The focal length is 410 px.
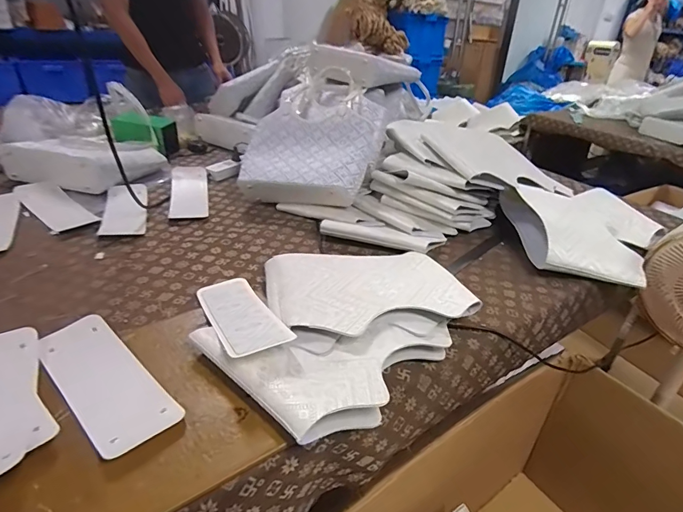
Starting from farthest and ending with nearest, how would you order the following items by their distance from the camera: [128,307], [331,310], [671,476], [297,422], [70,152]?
[70,152], [671,476], [128,307], [331,310], [297,422]

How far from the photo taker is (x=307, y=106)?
1205mm

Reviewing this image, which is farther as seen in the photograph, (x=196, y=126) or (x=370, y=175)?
(x=196, y=126)

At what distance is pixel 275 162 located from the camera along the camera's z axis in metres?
1.03

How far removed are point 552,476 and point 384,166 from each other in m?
0.99

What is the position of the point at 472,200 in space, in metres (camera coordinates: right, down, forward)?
(0.329, -0.140, 0.988)

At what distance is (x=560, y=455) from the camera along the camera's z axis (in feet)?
3.60

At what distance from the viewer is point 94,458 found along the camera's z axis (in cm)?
45.4

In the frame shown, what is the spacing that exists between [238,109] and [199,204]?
61.0 cm

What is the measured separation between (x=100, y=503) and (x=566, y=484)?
3.803 feet

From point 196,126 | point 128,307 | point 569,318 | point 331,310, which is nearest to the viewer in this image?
point 331,310

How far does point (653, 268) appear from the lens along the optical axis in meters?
0.85

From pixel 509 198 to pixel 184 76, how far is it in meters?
1.65

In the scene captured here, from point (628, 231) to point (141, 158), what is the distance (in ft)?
4.19

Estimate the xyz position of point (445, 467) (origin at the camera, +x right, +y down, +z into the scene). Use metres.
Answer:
(0.209, 0.421, 0.793)

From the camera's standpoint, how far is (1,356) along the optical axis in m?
0.58

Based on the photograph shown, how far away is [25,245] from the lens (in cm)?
83.9

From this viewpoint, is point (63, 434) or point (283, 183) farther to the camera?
point (283, 183)

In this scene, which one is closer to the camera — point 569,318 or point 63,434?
point 63,434

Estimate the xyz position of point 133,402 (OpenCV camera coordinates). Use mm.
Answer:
(-246, 175, 509)

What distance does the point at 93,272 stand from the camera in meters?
0.78

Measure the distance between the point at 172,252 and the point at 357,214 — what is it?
1.369 feet

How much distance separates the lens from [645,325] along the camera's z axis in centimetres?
122.4
